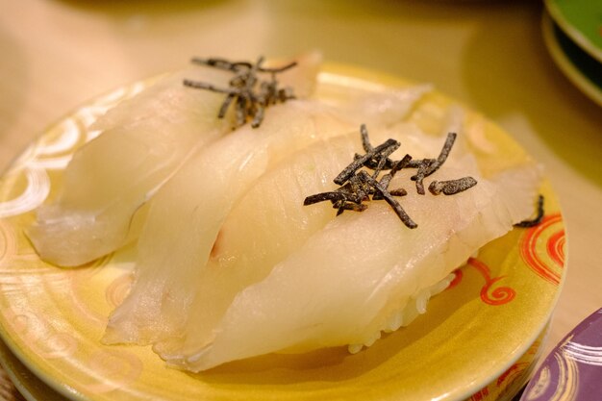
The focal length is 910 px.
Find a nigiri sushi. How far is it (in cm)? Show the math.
Position in the image: (337, 260)
Endpoints: (158, 346), (536, 176)
Apparent size = √((536 - 158)² + (346 - 176)²) = 414 px
Real size ≈ 9.1 cm
Depth = focal length × real size / apparent size = 910 × 9.1 / 414 = 20.0 cm
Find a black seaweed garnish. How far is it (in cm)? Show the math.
Position in the image: (380, 187)
Endpoints: (305, 199), (472, 178)
Apparent size = √((472 - 305)² + (199 - 178)²) = 168 px
Real size ≈ 3.8 cm
Depth = focal length × real size / apparent size = 910 × 3.8 / 168 = 20.6 cm
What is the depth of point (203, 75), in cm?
25.5
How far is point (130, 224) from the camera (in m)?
0.23
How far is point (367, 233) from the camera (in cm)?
19.8
